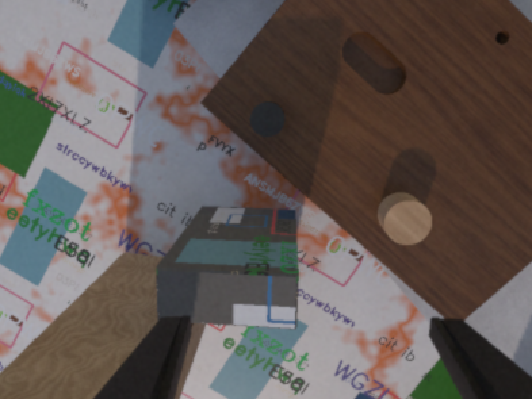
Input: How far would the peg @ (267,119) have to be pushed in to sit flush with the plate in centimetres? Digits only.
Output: 1.3
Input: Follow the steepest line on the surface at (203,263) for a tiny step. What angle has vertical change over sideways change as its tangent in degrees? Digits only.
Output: 89
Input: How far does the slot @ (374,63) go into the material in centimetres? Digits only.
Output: 0.9
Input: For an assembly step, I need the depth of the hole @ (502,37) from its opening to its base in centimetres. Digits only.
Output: 0.9
